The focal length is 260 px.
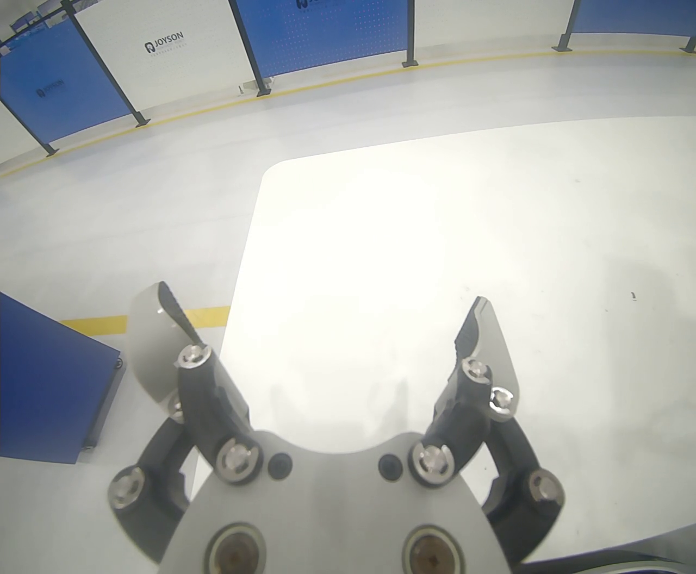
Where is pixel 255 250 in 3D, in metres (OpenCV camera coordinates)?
(-0.128, -0.057, 0.402)

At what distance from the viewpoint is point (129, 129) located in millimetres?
2830

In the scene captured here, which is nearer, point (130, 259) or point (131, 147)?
point (130, 259)

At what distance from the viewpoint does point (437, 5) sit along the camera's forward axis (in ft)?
6.558

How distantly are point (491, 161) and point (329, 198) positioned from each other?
28.6 cm

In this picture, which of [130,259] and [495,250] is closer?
[495,250]

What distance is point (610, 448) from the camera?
0.200 m

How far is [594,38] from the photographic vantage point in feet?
6.757

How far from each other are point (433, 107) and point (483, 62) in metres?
0.995

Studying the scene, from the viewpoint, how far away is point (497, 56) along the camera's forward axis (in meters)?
2.256

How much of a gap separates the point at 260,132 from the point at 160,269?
4.676 ft

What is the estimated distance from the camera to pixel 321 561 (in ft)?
0.150

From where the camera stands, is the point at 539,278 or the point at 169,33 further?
the point at 169,33

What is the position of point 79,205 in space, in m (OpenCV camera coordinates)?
(-2.187, -0.689, 2.058)

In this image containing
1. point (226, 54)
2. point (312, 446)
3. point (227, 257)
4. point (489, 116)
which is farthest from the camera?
point (226, 54)

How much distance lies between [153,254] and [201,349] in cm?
179.7

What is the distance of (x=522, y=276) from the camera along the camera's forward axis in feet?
1.000

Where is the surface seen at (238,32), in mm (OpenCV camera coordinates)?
(-901, -2293, 2196)

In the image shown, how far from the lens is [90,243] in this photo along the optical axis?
1709 mm

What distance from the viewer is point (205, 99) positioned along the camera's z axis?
271.4 cm

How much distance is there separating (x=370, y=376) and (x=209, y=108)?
346.3 cm

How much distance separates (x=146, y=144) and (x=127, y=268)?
1.760 meters

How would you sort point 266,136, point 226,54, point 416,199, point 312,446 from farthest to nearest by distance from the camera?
point 226,54, point 266,136, point 416,199, point 312,446
